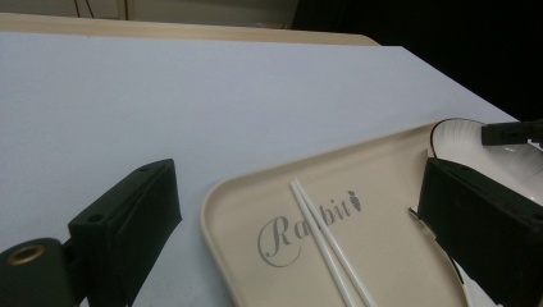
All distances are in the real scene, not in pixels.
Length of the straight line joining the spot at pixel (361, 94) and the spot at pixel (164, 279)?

333 mm

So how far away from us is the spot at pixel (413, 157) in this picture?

296 mm

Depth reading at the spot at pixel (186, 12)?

1414 mm

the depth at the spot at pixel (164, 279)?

146 mm

